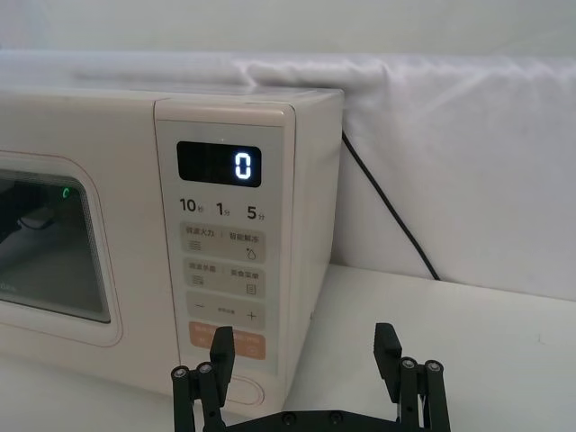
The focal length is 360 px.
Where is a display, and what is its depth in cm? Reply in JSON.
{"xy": [204, 162], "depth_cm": 20.8}
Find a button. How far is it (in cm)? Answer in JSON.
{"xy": [229, 310], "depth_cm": 24.4}
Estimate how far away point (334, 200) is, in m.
0.481
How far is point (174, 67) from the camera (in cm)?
49.5
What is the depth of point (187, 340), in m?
0.264
